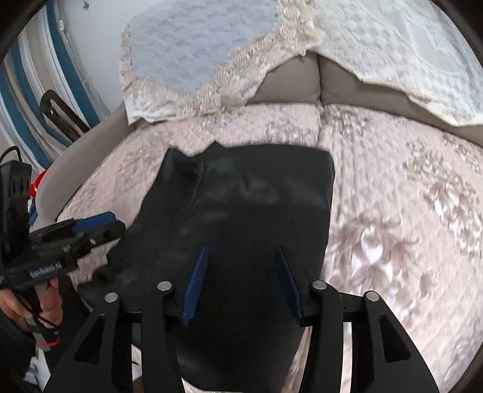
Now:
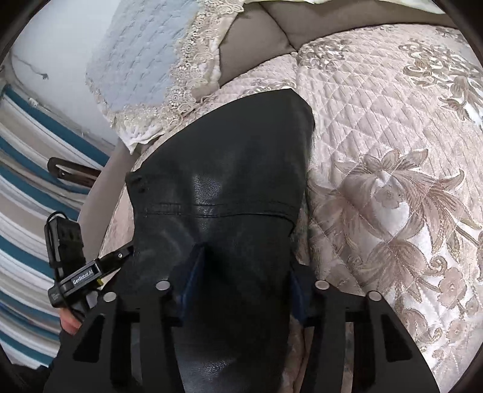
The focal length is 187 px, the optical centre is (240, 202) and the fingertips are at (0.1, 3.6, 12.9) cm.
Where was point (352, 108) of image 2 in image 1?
[359, 177]
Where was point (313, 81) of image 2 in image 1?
[334, 143]
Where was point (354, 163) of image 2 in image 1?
[353, 216]
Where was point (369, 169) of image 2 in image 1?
[362, 222]
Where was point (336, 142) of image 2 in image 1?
[343, 197]
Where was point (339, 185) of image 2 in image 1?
[341, 227]
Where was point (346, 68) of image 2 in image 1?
[362, 145]
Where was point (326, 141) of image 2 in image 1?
[336, 193]
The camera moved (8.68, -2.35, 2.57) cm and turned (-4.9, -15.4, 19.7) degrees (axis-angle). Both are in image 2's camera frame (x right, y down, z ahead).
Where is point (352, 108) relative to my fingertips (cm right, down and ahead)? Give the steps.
In image 1: (359, 177)
Lens distortion: noticeable, but triangulation still works here
Without the rotation = (359, 177) rotated by (4.9, 15.4, -19.7) degrees = (426, 92)
Parallax in x = 426 - 352 = 74 px
Pixels from centre = 426 - 240 = 186 px
Depth = (focal length * move right - pixels from centre * move ahead) / parallax = (187 * 8.68 - 186 * 2.57) / 74 = (1623.16 - 478.02) / 74 = 1145.14 / 74 = 15.5 cm
Right of the camera ~ 12.1 cm
Down from the camera ~ -10.2 cm
From the fingertips = (right, down, depth) - fingertips = (12.1, -10.2, 15.5) - (0.1, 3.6, 12.9) = (12.0, -13.8, 2.6) cm
Between the fingers? no
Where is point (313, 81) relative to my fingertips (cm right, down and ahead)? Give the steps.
In image 1: (334, 143)
Lens distortion: noticeable, but triangulation still works here
Without the rotation = (334, 143) rotated by (4.9, 15.4, -19.7) degrees = (377, 67)
Parallax in x = 377 - 313 = 64 px
Pixels from centre = 377 - 240 = 137 px
Depth = (focal length * move right - pixels from centre * move ahead) / parallax = (187 * 8.68 - 137 * 2.57) / 64 = (1623.16 - 352.09) / 64 = 1271.07 / 64 = 19.9 cm
Right of the camera ~ 9.9 cm
Down from the camera ~ -16.5 cm
From the fingertips = (right, down, depth) - fingertips = (9.9, -16.5, 19.9) - (0.1, 3.6, 12.9) = (9.8, -20.1, 7.0) cm
Between the fingers? no
